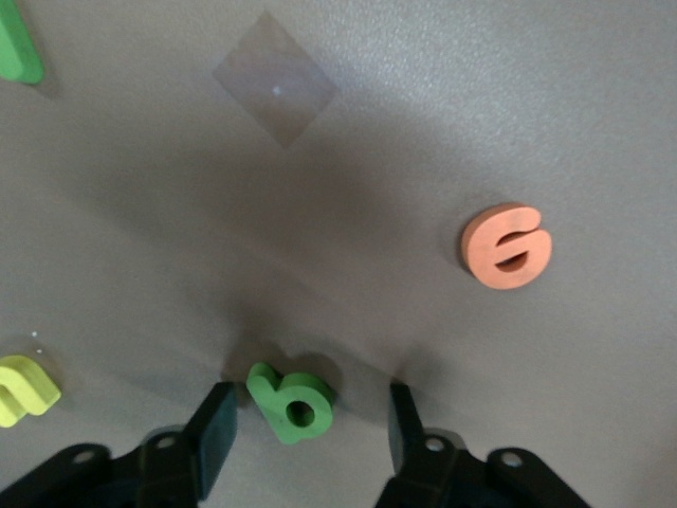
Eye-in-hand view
Question: Tell me how far into the scene the point at (443,261) sits, measured from the camera.
Answer: 136 mm

Question: Can you tell how far the point at (428,435) is from the camera?
Answer: 116 mm

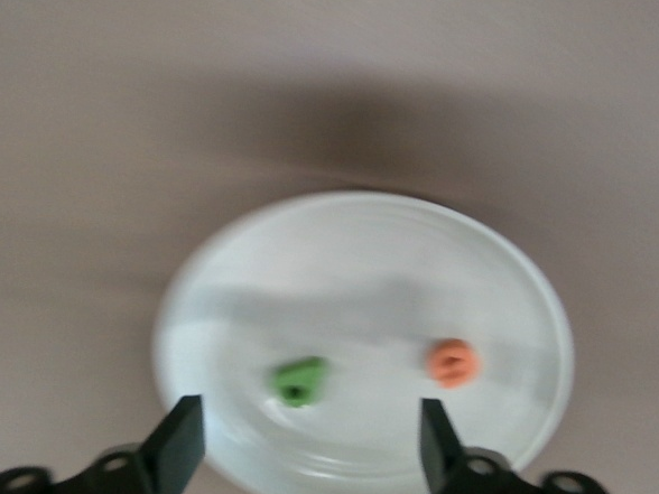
Question: Tell me how far into the scene the point at (393,55) sits, measured from the camera.
Answer: 177 mm

Question: Can you tell how far the point at (369,70) is from the camera?
Answer: 180 mm

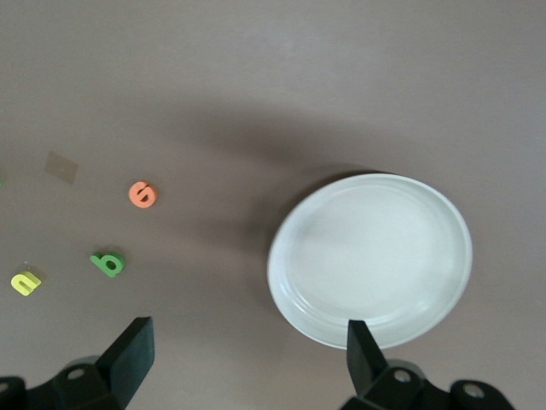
Question: Tell me how far into the scene the point at (227,73) sits, measured from the camera.
Answer: 293 mm

Question: Can you tell how far the point at (210,108) is from the camera?
Answer: 304 mm

